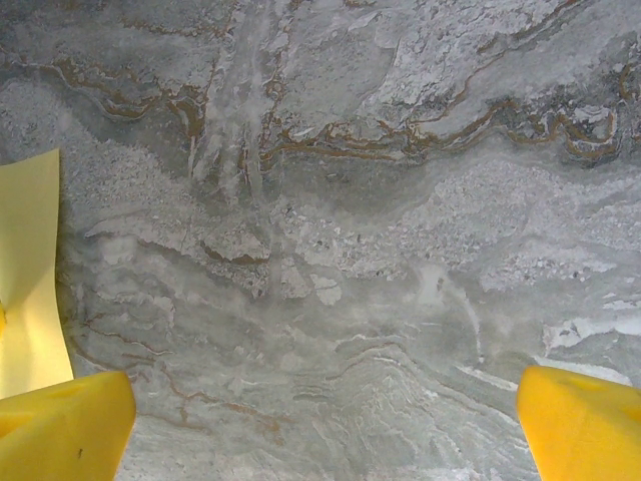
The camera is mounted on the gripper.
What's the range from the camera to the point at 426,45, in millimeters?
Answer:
That's 173 millimeters.
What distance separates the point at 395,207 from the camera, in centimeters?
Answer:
Looks like 17.3 centimeters.
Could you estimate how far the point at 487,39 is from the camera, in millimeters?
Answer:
Roughly 165 millimeters.
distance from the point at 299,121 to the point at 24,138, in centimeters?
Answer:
Around 19.2 centimeters, point to point.
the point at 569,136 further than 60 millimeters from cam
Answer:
Yes.
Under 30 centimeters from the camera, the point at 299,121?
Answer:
Yes.
